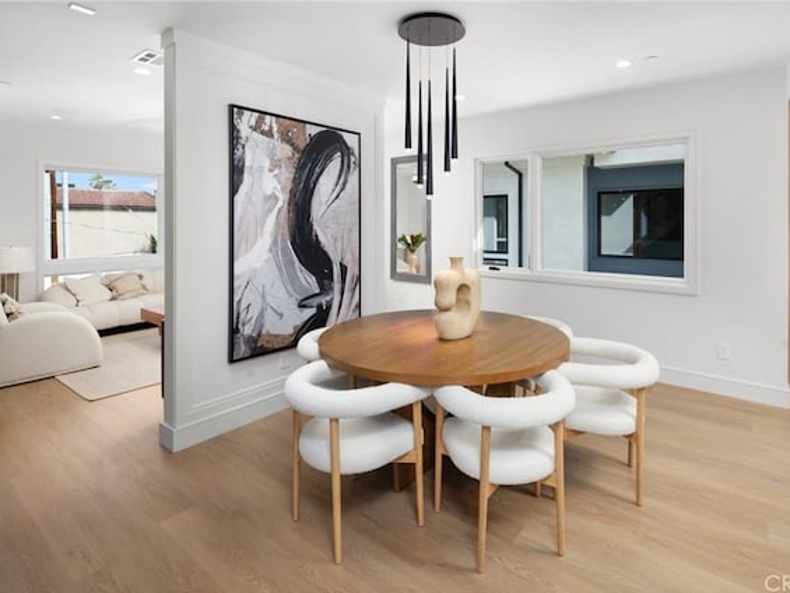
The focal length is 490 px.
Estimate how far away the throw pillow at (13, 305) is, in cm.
448.0
